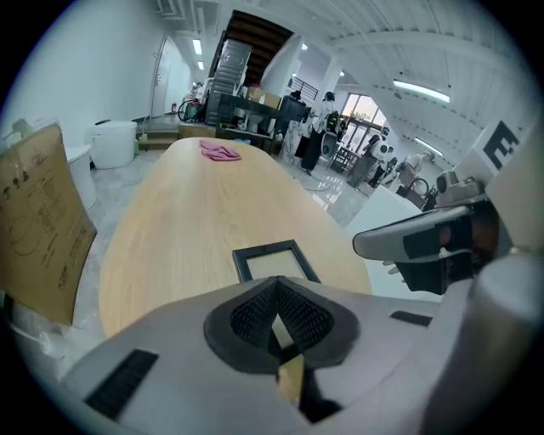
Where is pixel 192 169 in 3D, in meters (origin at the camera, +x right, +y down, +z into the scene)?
(-0.243, -0.141, 0.330)

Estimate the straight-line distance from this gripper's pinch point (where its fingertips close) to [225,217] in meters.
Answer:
0.17

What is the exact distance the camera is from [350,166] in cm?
363.4

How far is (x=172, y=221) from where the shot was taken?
0.19m

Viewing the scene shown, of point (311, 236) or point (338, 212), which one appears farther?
point (338, 212)

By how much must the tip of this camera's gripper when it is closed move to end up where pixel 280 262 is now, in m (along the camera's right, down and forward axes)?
(0.000, 0.017, 0.082)

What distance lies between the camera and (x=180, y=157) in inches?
14.45

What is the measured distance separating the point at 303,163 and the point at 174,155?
2311mm

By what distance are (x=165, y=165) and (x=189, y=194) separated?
0.19 metres

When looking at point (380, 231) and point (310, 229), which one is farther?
point (310, 229)

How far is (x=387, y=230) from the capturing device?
0.284 ft

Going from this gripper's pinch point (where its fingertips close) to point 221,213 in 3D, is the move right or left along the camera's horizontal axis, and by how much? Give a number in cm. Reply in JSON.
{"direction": "left", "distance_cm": 11.3}

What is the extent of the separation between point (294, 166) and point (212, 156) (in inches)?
87.54

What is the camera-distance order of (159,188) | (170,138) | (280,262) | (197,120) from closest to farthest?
(280,262) → (159,188) → (170,138) → (197,120)

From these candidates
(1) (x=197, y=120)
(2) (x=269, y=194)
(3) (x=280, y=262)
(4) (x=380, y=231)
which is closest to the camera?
(4) (x=380, y=231)

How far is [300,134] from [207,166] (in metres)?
2.31

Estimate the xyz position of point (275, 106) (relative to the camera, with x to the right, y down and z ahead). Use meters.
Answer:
(0.012, -2.091, 1.997)

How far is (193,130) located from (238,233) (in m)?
2.55

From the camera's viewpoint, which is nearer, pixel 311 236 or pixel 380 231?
pixel 380 231

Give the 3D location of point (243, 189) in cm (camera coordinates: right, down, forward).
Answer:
(-8.3, -7.3, 33.0)

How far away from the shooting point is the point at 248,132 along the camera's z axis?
1.85 metres

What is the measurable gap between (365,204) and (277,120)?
74.25 inches

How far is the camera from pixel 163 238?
0.16 metres

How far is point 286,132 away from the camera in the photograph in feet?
7.84

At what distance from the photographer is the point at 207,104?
5.621 ft

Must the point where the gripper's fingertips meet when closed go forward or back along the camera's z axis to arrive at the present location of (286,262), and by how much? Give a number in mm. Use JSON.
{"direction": "forward", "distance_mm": 86}

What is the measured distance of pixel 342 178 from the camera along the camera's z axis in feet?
10.72
